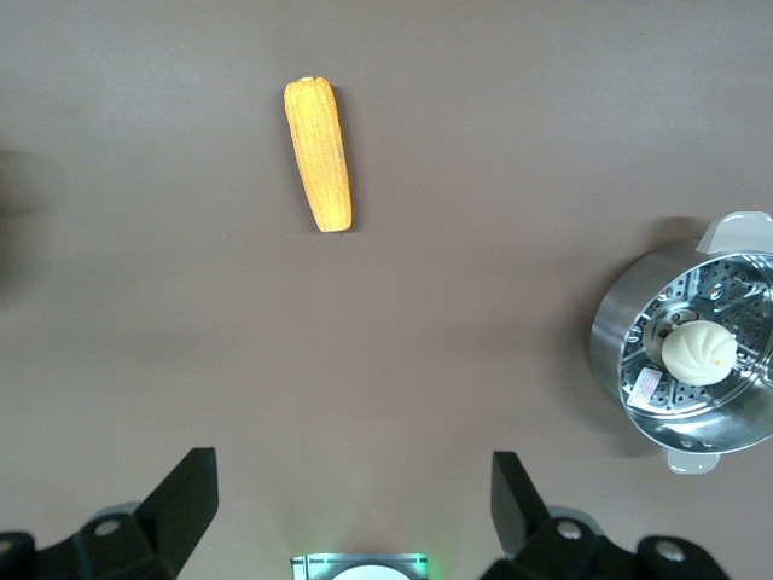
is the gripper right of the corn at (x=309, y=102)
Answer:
yes
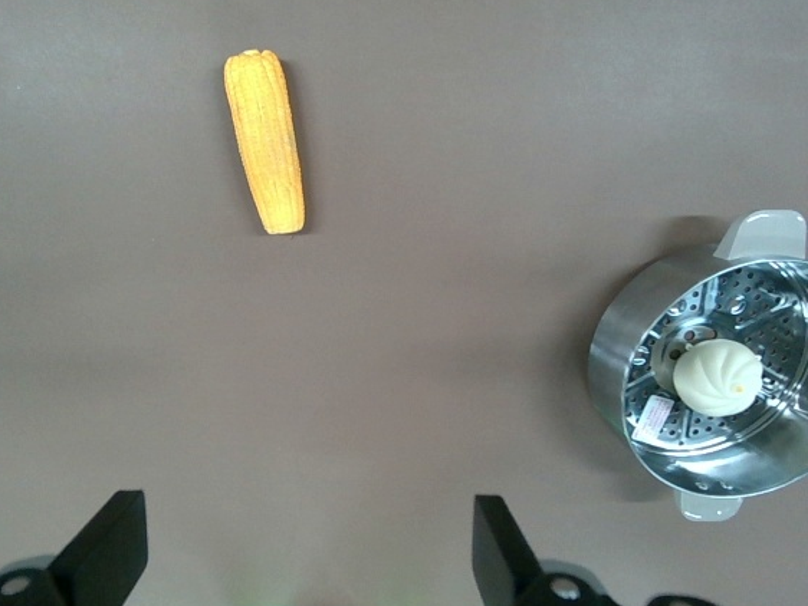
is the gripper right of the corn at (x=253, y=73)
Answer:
yes
